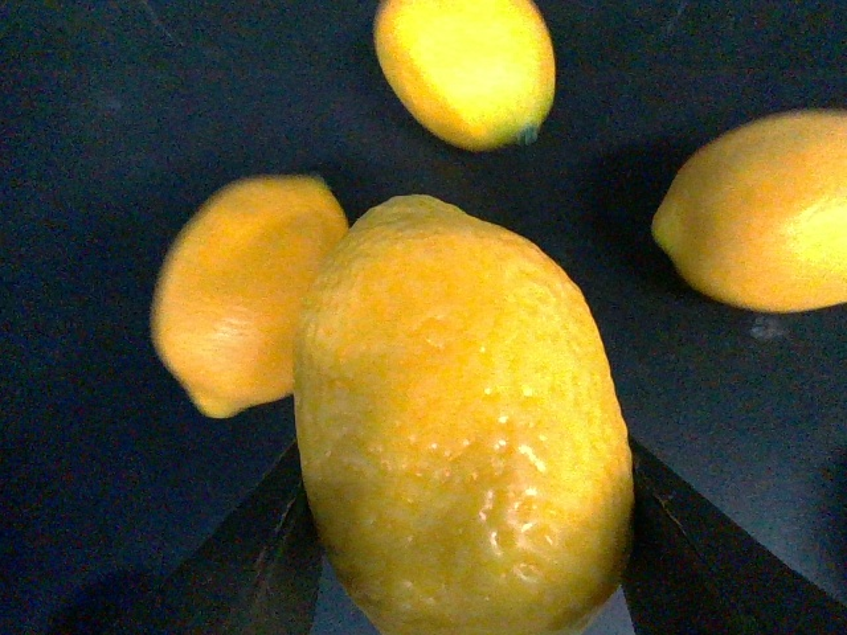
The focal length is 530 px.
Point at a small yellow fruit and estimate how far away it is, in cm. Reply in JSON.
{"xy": [469, 65], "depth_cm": 17.4}
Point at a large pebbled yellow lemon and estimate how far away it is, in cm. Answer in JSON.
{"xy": [463, 429], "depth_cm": 7.1}
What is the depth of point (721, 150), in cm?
16.0
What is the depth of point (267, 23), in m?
0.26
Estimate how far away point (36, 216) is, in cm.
24.3
